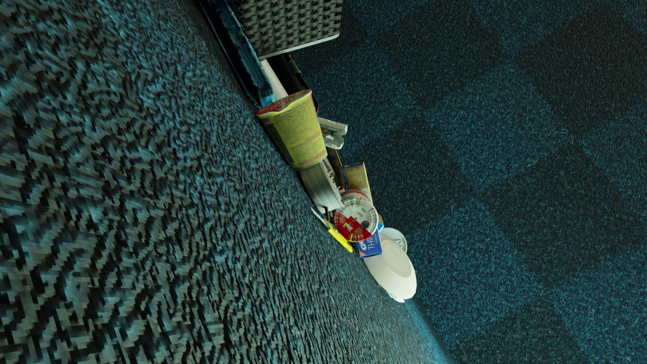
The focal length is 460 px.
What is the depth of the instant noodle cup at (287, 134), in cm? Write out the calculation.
Edge pixels: (281, 99), (312, 166)
True size across the view ≈ 12.3 cm
Size in pixels = √((312 - 281)² + (166 - 99)²) = 74 px
Distance = focal length × true size / size in pixels = 460 × 12.3 / 74 = 76.5 cm
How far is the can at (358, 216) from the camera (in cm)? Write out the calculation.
Edge pixels: (355, 189), (355, 242)
True size across the view ≈ 10.7 cm
Size in pixels = 242 - 189 = 53 px
Distance = focal length × true size / size in pixels = 460 × 10.7 / 53 = 92.9 cm
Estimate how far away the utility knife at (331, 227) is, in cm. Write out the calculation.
Edge pixels: (311, 207), (352, 252)
True size across the view ≈ 10.4 cm
Size in pixels = √((352 - 311)² + (252 - 207)²) = 61 px
Distance = focal length × true size / size in pixels = 460 × 10.4 / 61 = 78.4 cm
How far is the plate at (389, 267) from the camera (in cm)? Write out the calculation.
Edge pixels: (380, 232), (403, 302)
True size across the view ≈ 17.7 cm
Size in pixels = √((403 - 380)² + (302 - 232)²) = 74 px
Distance = focal length × true size / size in pixels = 460 × 17.7 / 74 = 110.0 cm
